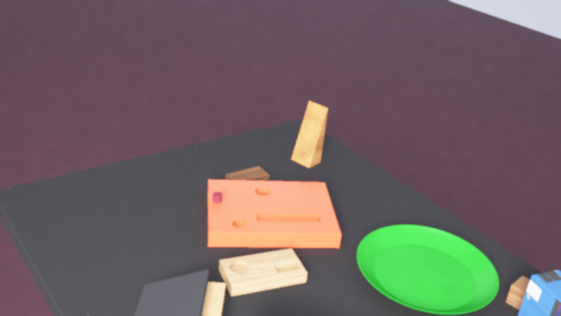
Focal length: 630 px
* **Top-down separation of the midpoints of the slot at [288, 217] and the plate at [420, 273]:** 0.210 m
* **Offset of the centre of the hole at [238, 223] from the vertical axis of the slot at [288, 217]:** 0.077 m
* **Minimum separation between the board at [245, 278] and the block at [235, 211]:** 0.024 m
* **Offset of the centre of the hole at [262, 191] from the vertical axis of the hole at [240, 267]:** 0.185 m
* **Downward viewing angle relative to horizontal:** 28°
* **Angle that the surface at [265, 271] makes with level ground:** 1°
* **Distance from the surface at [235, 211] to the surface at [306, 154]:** 0.237 m
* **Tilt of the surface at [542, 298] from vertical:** 0°
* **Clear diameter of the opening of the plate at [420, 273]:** 0.191 m
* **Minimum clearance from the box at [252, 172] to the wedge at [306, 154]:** 0.078 m
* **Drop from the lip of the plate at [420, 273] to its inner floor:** 0.017 m
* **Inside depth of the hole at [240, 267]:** 0.005 m
